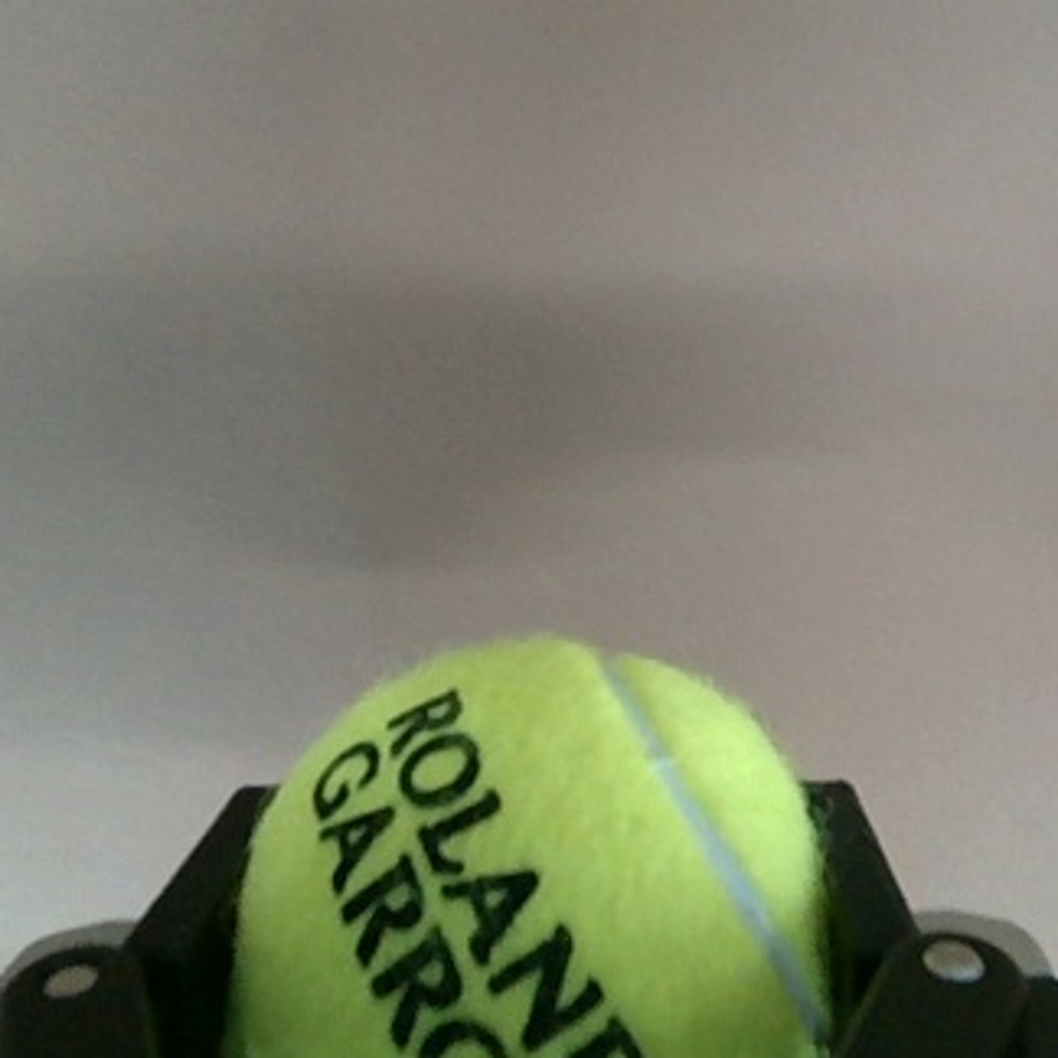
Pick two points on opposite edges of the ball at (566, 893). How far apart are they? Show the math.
True size ≈ 5.4 cm
Edge pixels: (243, 893), (824, 893)
Size in pixels = 824 - 243 = 581 px
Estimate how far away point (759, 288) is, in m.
0.244
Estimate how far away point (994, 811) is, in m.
0.303
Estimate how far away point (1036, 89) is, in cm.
22.0
